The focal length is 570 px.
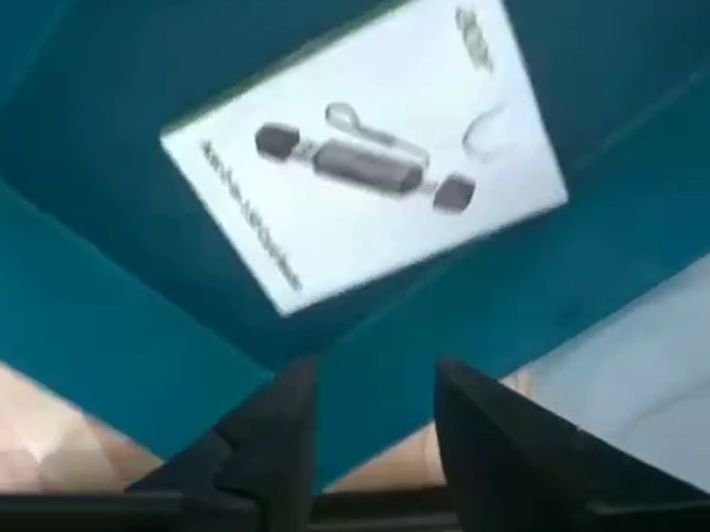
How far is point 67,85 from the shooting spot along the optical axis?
0.20 meters

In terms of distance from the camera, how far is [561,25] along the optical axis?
194 mm

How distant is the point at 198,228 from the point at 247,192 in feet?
0.14

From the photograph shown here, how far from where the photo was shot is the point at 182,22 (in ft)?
0.62

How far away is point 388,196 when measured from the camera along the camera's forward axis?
20.1 cm

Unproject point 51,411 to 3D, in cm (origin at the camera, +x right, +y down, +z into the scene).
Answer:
(-16.1, 7.8, 29.2)

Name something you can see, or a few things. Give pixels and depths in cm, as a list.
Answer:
- white rectangular card [363, 133]: 18.7 cm

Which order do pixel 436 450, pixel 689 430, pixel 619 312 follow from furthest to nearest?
pixel 436 450 → pixel 619 312 → pixel 689 430

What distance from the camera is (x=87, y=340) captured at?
0.21 metres

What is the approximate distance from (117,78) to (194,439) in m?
0.14

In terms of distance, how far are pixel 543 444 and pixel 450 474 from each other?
29 millimetres

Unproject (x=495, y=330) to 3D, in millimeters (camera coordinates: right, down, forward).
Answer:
(48, 22, 199)

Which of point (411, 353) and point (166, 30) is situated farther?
point (411, 353)

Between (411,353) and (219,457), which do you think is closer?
(219,457)

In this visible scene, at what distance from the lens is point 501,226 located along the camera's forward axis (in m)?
0.21

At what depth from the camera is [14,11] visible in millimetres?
170

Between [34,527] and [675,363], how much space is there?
0.551 ft

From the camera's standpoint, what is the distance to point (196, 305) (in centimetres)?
25.2
